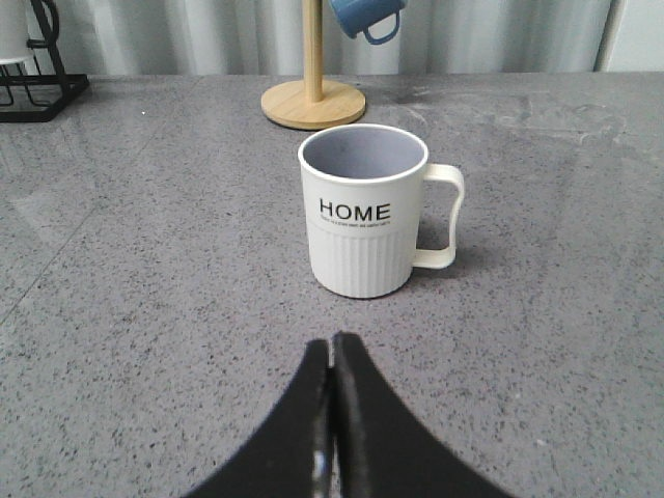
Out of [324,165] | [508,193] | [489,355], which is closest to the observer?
[489,355]

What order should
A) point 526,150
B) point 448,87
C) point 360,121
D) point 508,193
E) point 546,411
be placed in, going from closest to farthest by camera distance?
point 546,411, point 508,193, point 526,150, point 360,121, point 448,87

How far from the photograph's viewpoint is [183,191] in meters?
0.463

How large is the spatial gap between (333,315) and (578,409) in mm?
149

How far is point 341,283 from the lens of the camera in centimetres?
33.7

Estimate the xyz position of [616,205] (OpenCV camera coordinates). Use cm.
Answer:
(23.4, -2.7, 42.7)

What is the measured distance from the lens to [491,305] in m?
0.336

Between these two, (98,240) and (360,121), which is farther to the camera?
(360,121)

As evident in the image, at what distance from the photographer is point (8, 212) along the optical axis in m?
0.440

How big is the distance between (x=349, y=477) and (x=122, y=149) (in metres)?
0.524

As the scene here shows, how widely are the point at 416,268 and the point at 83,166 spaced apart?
34.8 centimetres

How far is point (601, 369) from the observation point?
0.957 feet

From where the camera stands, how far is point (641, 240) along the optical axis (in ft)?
1.277

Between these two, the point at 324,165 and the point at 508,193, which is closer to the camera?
the point at 324,165

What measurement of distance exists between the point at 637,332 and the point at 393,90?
0.437m

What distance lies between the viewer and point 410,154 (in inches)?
13.08

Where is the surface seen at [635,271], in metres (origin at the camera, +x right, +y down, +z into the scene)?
(0.210, 0.023, 0.360)

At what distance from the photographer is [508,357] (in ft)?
0.986

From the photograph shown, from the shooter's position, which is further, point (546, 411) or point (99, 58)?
point (99, 58)

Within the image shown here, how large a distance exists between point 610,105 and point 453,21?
0.230 meters

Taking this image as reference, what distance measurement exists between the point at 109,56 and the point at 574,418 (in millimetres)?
731

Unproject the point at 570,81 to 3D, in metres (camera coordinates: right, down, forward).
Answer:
(0.304, -0.204, 0.666)

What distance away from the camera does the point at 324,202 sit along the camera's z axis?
0.991ft
